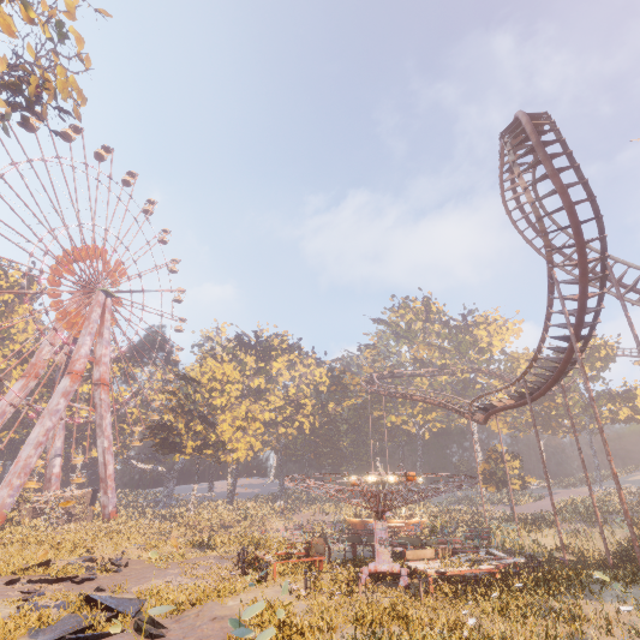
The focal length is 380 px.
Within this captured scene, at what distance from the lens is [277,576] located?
16626mm

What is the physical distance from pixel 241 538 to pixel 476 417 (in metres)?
20.8

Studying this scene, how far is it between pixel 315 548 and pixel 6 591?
1245cm

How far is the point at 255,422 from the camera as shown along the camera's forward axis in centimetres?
4897

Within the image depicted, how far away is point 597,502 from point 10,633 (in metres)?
46.9

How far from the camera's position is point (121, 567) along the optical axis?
809 inches

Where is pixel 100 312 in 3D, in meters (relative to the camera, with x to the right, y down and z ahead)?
(-27.66, -1.00, 48.32)

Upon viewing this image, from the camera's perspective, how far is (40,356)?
4509 cm

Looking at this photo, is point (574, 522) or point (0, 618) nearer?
point (0, 618)

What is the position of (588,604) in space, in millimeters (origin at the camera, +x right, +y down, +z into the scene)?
(7689, 8111, 11232)

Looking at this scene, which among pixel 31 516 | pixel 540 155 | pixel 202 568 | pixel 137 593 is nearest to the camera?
pixel 137 593

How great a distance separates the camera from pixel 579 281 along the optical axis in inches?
662

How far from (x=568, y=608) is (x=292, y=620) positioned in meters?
7.83

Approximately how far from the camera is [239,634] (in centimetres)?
356

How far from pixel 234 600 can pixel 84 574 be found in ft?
35.0

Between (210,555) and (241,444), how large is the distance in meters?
22.8

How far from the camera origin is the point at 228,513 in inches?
2220

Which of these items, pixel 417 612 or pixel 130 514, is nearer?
pixel 417 612

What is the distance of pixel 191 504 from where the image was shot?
46.1 m

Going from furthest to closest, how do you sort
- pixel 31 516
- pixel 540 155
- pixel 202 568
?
pixel 31 516 → pixel 202 568 → pixel 540 155

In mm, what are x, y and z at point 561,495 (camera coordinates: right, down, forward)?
(33861, 24481, 54677)

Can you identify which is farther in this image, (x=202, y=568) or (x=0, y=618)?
(x=202, y=568)

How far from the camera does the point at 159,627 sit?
11.2 m
